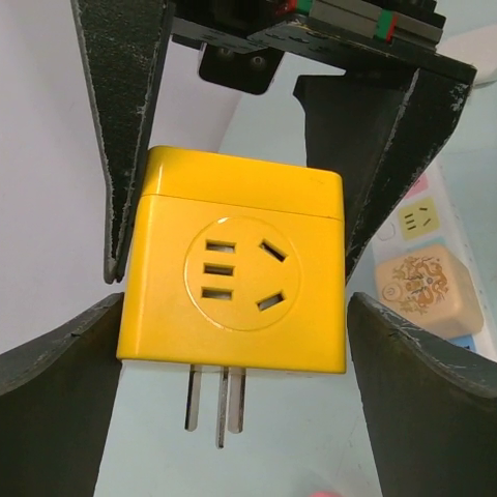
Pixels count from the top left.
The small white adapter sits 0.423m from the gripper's fingertips.
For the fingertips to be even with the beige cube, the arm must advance 0.098m.
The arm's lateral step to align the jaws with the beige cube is 0.129m right.
